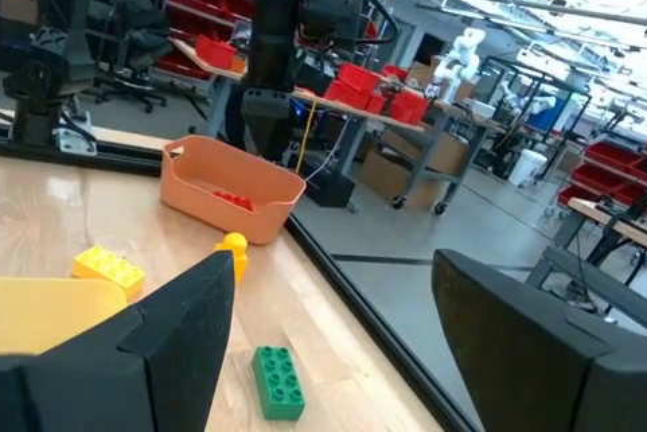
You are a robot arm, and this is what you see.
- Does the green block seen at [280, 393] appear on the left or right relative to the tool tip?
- Hmm, left.
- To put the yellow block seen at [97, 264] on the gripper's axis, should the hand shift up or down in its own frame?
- The gripper should go down.
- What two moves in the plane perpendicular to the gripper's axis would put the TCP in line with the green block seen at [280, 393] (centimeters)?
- Move the gripper 1.8 cm left and 22.6 cm down.
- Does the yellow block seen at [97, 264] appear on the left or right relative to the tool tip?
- Hmm, left.
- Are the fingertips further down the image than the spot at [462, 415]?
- No.
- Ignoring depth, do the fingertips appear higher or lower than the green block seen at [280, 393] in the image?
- The fingertips are higher in the image.
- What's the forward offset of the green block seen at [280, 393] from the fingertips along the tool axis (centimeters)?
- Looks like 18.1 cm.
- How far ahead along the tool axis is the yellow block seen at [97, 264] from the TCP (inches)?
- 10.6 in forward.
